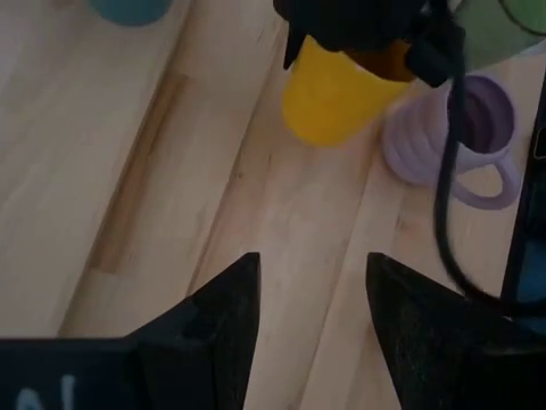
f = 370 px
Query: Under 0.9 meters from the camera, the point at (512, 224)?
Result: yes
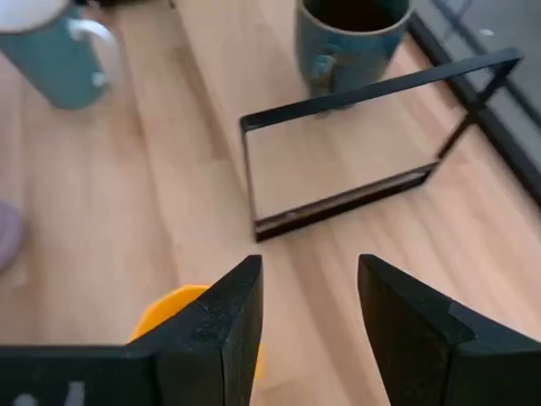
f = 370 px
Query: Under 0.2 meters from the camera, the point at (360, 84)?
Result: no
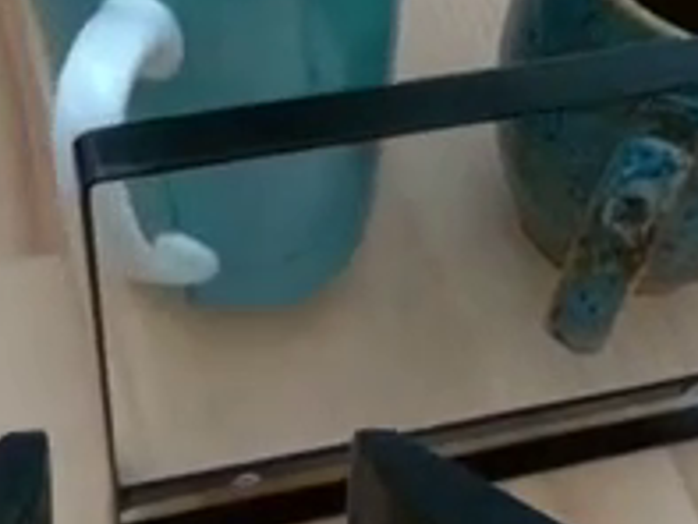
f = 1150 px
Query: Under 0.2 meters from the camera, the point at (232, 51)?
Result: no
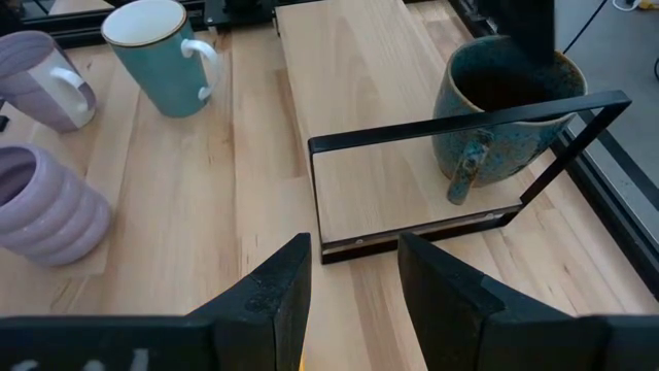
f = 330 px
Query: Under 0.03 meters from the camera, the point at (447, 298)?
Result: no
